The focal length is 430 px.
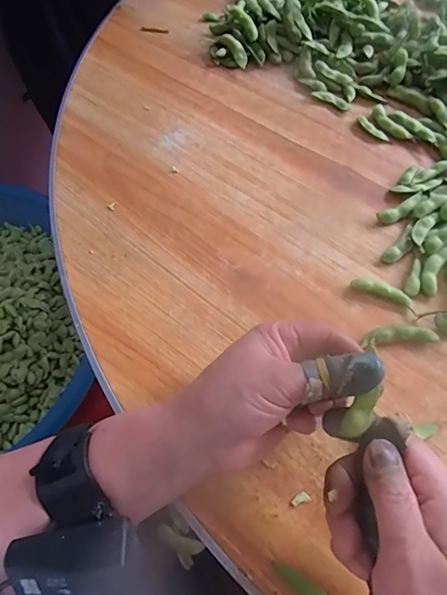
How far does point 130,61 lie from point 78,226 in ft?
0.774

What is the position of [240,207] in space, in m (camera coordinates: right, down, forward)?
(0.016, -0.084, 0.398)

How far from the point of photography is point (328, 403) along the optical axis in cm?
26.6

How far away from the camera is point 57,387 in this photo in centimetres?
47.3

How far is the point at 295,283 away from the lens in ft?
1.186

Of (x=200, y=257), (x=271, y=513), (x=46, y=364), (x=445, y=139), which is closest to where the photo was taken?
(x=271, y=513)

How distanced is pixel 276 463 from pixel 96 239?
0.793 ft

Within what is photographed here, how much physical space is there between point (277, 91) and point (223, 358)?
1.135 ft

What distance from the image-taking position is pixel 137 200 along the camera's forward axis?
1.333 feet

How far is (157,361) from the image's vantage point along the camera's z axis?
0.332 metres

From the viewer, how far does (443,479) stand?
21.2cm

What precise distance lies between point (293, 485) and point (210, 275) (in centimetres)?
17.7

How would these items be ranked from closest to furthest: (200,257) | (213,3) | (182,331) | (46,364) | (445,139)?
(182,331) < (200,257) < (445,139) < (46,364) < (213,3)

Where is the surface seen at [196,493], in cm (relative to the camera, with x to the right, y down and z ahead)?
(-1.8, 13.2, 28.9)

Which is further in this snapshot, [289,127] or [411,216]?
[289,127]

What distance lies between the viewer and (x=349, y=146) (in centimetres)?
43.1

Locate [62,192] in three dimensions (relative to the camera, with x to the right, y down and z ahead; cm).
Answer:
(-15.7, -10.2, 41.5)

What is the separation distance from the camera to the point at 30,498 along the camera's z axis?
0.833 ft

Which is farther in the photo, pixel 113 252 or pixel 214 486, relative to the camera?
pixel 113 252

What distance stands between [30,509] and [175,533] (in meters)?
0.231

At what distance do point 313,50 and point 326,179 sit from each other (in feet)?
0.573

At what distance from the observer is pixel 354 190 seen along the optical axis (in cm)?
40.6

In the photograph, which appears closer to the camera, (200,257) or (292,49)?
(200,257)
